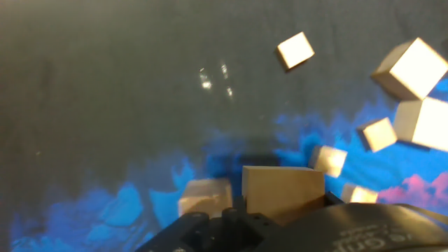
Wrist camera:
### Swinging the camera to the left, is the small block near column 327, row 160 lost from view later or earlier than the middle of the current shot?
earlier

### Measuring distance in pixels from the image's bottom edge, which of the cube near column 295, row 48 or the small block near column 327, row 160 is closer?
the small block

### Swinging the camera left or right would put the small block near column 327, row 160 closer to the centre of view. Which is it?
right

